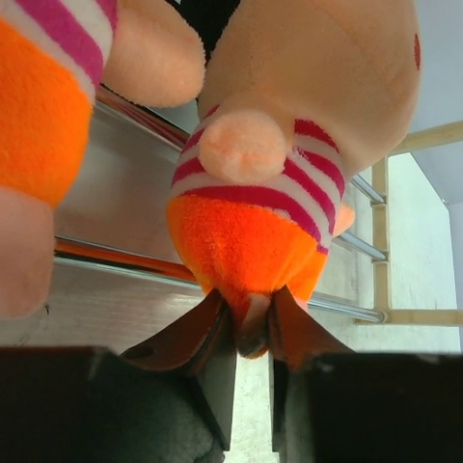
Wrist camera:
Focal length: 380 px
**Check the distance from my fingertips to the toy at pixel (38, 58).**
0.107 meters

